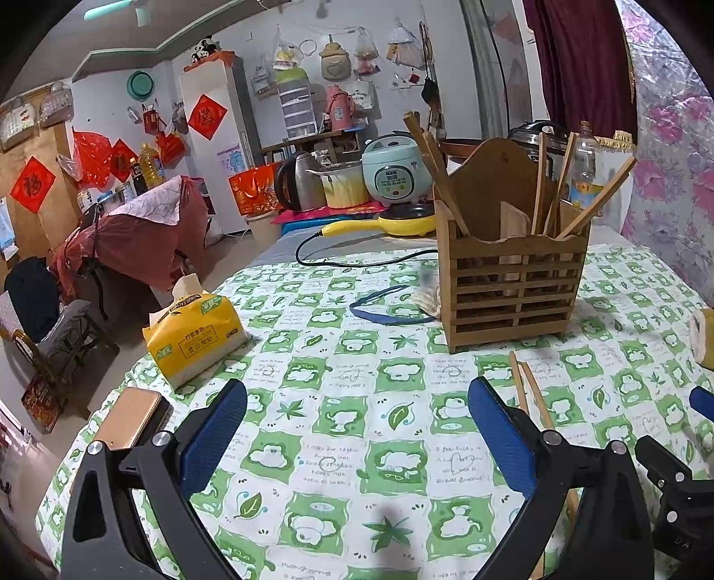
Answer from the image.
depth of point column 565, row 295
0.2 metres
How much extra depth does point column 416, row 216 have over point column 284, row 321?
0.2 metres
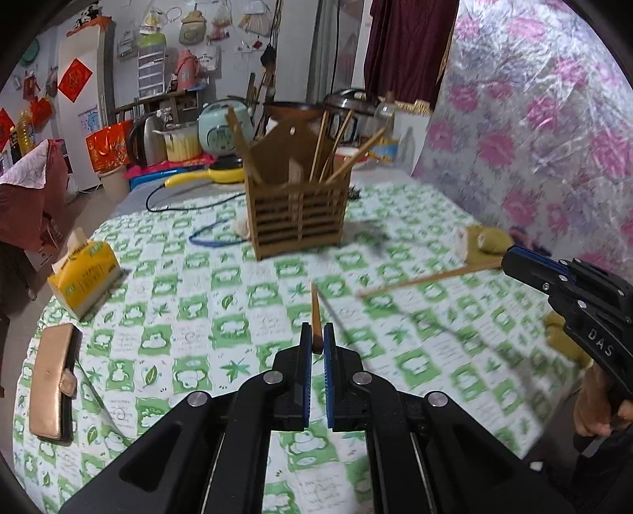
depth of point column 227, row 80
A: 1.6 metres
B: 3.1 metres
A
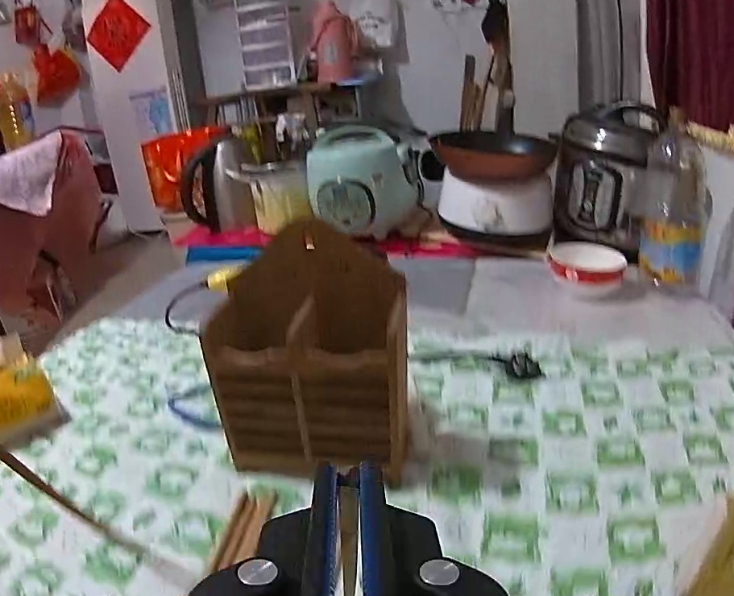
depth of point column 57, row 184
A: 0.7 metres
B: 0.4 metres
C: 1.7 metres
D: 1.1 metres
C
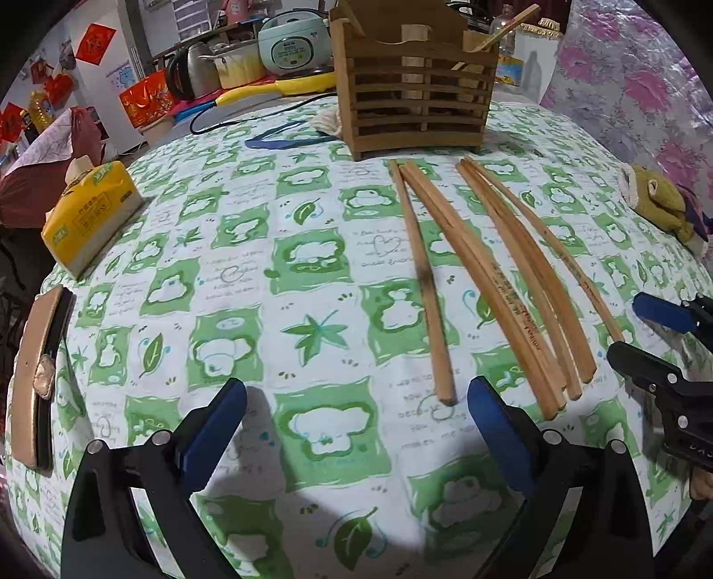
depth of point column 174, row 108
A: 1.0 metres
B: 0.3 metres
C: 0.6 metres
C
